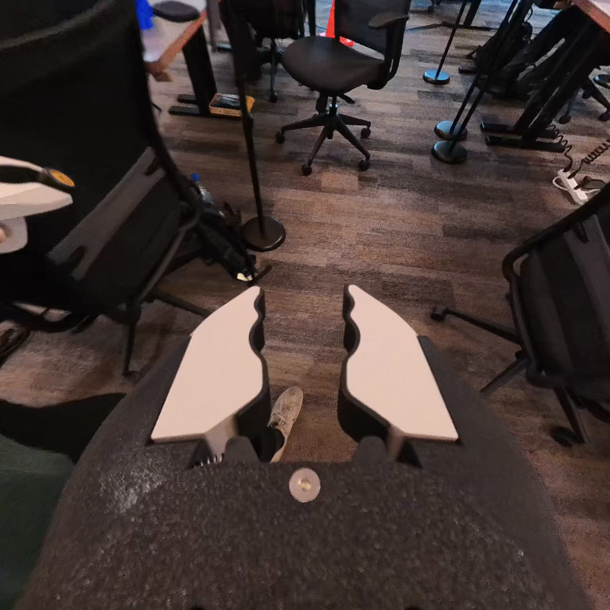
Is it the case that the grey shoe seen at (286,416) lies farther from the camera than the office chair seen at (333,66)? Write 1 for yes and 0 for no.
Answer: 0
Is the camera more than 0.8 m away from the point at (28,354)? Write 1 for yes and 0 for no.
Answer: 1
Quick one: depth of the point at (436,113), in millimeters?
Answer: roughly 2119 mm
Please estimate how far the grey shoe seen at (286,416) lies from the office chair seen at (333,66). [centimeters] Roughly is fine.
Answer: roughly 174 cm
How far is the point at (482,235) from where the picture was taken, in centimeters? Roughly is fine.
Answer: roughly 149 cm
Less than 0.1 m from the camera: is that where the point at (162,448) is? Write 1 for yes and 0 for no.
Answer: 1
